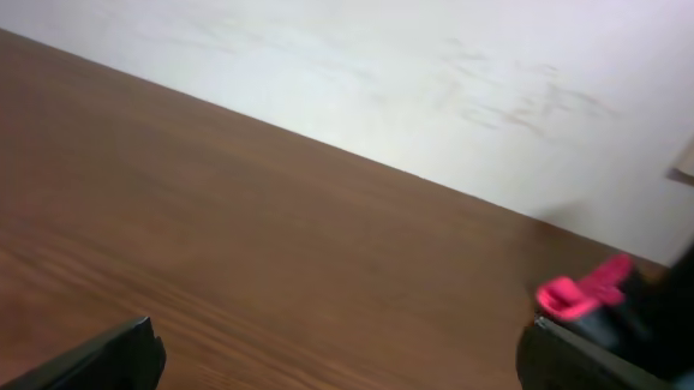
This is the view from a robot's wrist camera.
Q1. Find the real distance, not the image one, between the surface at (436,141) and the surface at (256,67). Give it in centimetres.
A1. About 30.4 centimetres.

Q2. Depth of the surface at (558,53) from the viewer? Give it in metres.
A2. It's roughly 0.506 metres from the lens.

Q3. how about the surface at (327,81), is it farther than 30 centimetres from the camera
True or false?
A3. true

